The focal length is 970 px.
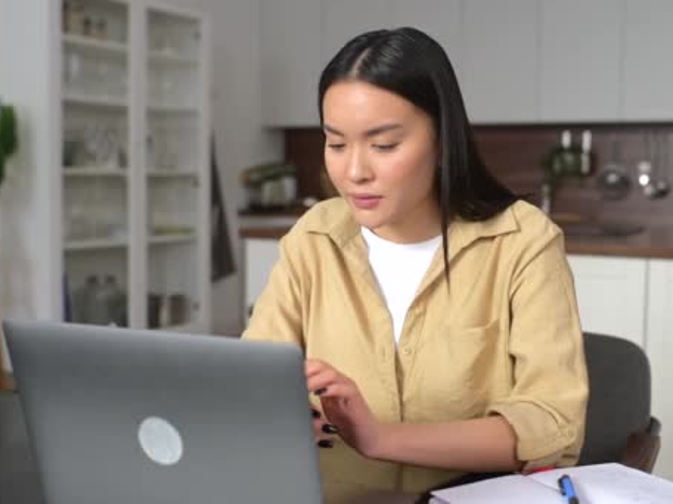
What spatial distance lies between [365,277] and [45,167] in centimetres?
326

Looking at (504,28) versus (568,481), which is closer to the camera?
(568,481)

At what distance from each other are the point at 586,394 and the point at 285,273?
46 cm

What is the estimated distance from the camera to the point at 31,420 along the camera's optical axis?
0.88 m

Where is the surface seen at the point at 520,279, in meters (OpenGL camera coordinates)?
(0.24, -0.04, -1.24)

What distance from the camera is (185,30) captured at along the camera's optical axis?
5043 millimetres

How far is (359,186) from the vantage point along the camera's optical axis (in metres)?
1.14

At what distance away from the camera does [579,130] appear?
201 inches

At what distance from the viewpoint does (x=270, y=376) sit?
725 mm

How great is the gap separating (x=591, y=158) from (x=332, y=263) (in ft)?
13.2

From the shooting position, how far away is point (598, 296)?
9.34ft

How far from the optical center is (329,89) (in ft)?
3.79

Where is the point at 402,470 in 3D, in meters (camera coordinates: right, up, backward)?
(0.09, -0.29, -1.27)

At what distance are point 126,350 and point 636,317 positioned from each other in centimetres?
229

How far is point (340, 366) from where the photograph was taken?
133 centimetres

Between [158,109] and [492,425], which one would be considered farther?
[158,109]

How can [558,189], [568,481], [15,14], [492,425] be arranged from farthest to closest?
[558,189]
[15,14]
[492,425]
[568,481]

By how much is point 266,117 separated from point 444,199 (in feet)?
15.6

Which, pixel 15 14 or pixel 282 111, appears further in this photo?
pixel 282 111

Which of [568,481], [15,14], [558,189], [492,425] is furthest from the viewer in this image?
[558,189]

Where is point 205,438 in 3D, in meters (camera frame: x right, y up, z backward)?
(-0.10, -0.15, -0.78)

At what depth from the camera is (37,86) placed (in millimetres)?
4258

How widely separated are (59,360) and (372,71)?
513 millimetres
